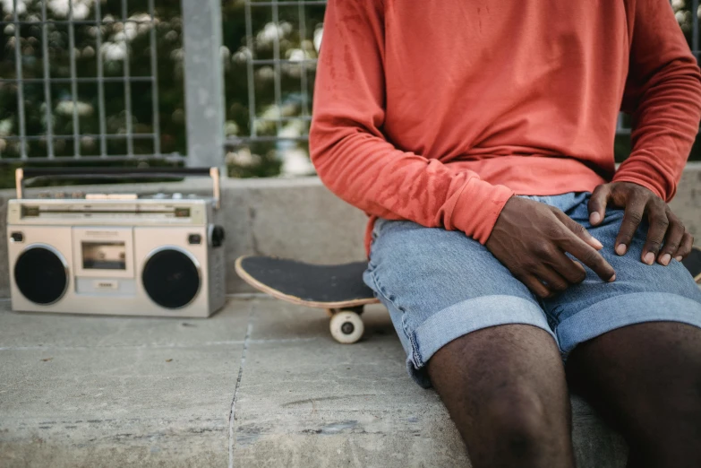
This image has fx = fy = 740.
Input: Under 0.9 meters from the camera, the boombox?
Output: No
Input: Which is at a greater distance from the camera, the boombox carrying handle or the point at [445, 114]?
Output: boombox carrying handle
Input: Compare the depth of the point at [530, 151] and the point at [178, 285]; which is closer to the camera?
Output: point at [530, 151]
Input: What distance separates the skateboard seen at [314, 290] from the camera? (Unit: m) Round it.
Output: 1.3
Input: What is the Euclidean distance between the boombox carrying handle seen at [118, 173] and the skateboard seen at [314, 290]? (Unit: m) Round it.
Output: 0.5
